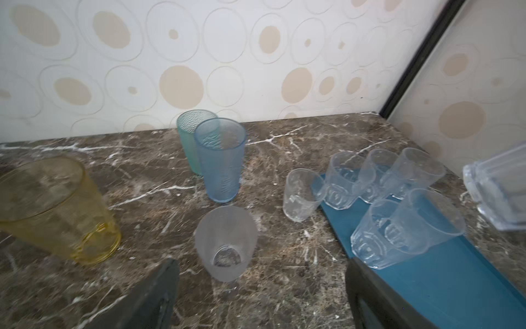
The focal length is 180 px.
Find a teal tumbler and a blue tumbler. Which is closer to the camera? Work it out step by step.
Teal tumbler: at (189, 120), depth: about 36.9 cm
Blue tumbler: at (218, 156), depth: about 27.9 cm
Depths: 27.9 < 36.9
Closer to the camera: blue tumbler
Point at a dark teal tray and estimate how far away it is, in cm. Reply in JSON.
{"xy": [448, 281], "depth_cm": 31.9}
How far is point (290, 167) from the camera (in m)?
0.47
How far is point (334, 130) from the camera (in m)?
0.61
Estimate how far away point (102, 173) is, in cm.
38.5
